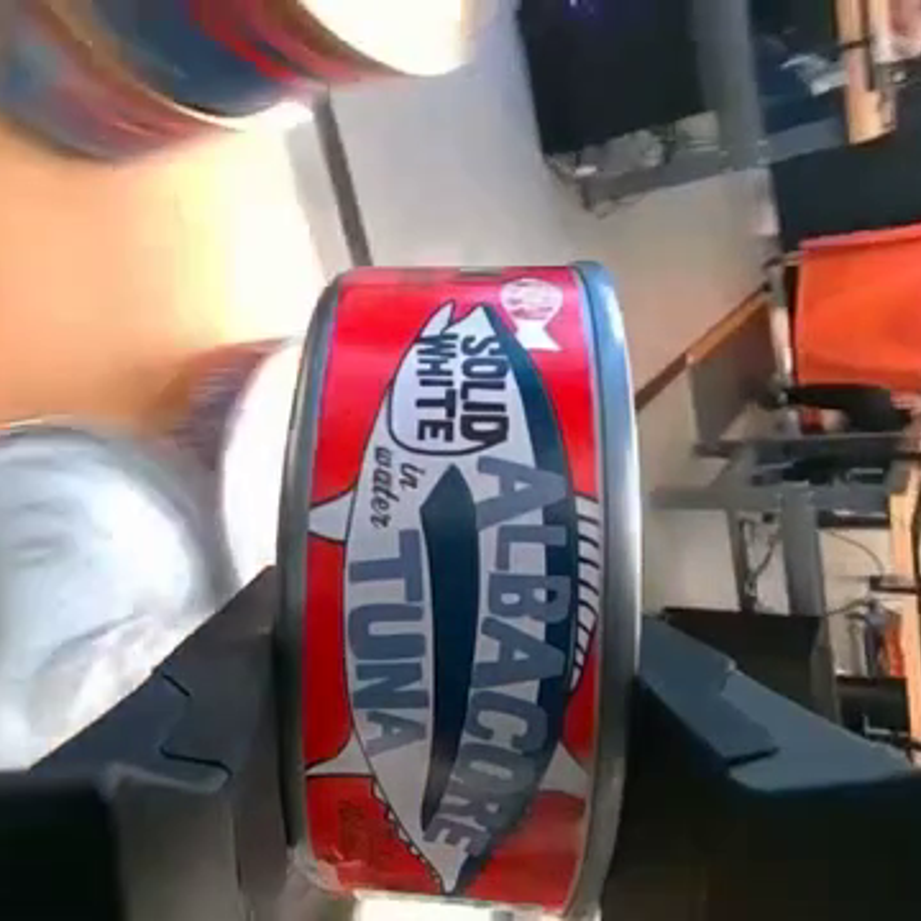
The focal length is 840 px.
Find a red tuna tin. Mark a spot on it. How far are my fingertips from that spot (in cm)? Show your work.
Where the fingertips would meet: at (431, 604), depth ~ 10.9 cm
Red tuna tin: at (456, 576), depth ~ 7.6 cm
Forward = object depth - fingertip depth = 7.6 - 10.9 = -3.3 cm
Right of the fingertips ~ -0.1 cm
Down from the fingertips ~ -0.8 cm
Total distance = sqrt(forward**2 + right**2 + down**2) = sqrt((-3.3)**2 + (-0.1)**2 + (-0.8)**2) = 3.4 cm
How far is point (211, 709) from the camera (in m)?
0.068
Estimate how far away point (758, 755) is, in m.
0.061
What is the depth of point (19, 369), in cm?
17.8
